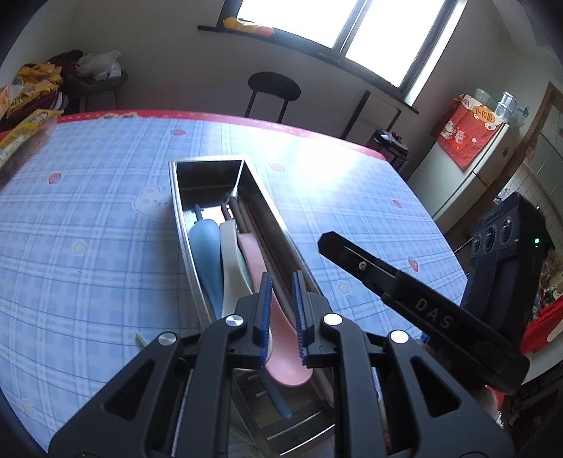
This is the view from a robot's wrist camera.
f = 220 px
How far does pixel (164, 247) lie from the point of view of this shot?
Close to 18.6 centimetres.
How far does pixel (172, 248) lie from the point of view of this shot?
Close to 19.0 centimetres.
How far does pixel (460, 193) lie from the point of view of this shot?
Close to 120.0 centimetres.
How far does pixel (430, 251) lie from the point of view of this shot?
Close to 34.8 centimetres.
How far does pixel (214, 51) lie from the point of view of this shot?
Close to 75.4 centimetres.
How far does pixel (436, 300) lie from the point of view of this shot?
Close to 7.2 centimetres.
